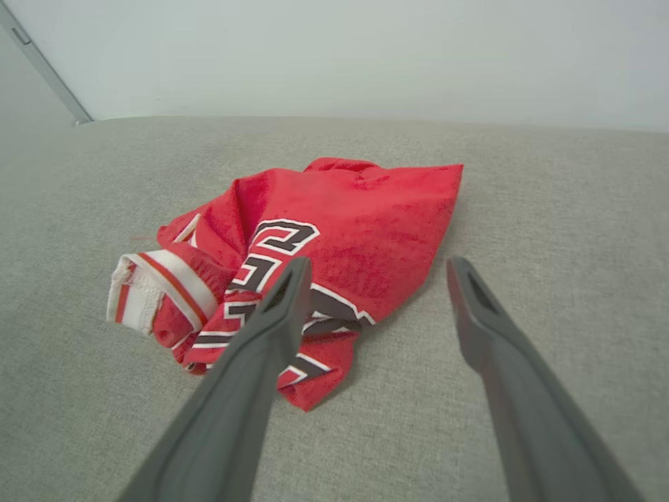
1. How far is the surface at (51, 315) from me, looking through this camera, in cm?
29.9 centimetres
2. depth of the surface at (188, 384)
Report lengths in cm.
23.3 centimetres
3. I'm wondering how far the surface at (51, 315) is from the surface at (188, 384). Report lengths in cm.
15.7 centimetres
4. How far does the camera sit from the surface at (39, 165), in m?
0.512 metres
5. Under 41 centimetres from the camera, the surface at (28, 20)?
nope
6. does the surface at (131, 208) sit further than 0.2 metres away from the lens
yep
